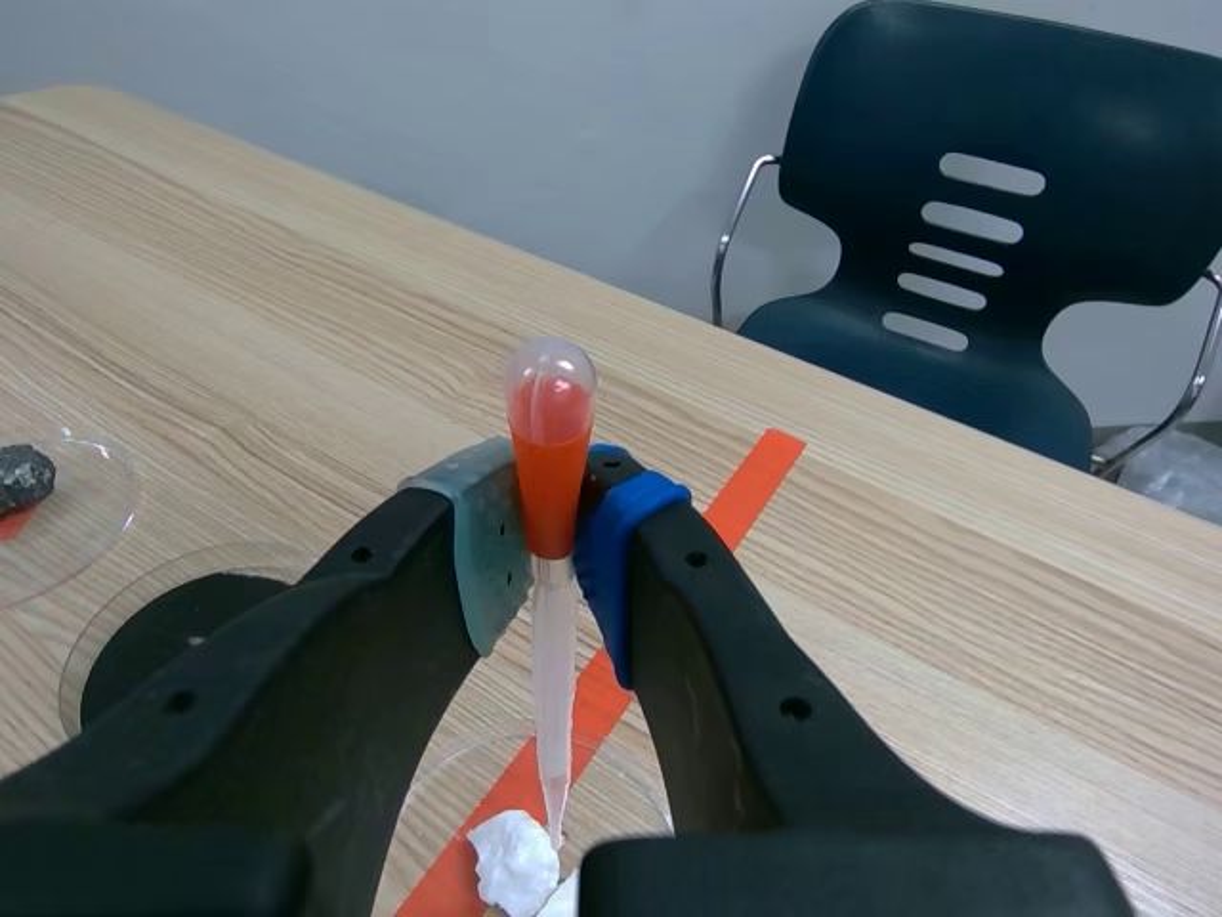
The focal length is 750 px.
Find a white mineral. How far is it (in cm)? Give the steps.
Position in the image: (510, 864)
Endpoints: (476, 872), (556, 856)
Apparent span = √((556 − 476)² + (872 − 856)²) = 82 px
Physical span ≈ 2.2 cm
Distance from the camera = focal length × physical span / apparent span = 750 × 2.2 / 82 = 20.1 cm
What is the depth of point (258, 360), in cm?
36.5
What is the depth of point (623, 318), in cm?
41.5
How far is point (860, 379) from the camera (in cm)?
88.3
